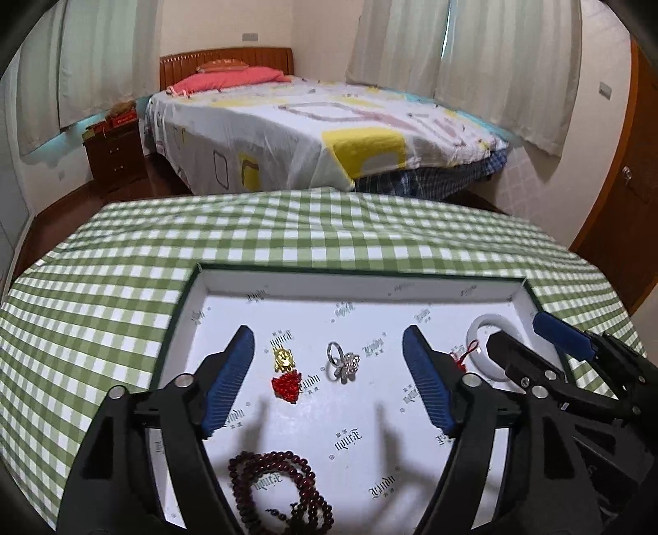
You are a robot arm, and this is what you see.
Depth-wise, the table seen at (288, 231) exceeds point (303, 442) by 144 millimeters.
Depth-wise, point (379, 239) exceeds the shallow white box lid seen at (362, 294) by 54 millimeters.
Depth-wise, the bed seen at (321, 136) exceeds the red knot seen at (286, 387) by 223 millimeters.
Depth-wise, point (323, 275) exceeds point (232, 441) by 76 millimeters.
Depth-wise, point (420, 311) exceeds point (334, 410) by 67 millimeters.
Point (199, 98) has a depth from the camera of 931 millimeters.
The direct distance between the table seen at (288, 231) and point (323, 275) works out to 97 millimeters.
